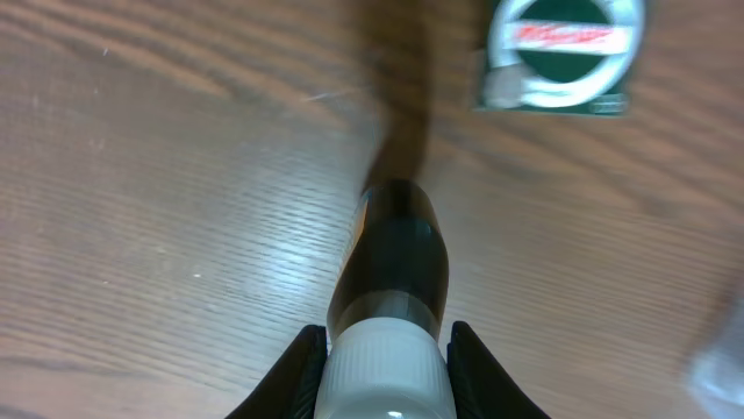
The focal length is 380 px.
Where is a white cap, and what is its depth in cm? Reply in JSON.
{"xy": [386, 378], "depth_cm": 7.1}
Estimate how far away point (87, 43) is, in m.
0.179
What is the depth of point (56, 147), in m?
0.194
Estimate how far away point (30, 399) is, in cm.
24.3
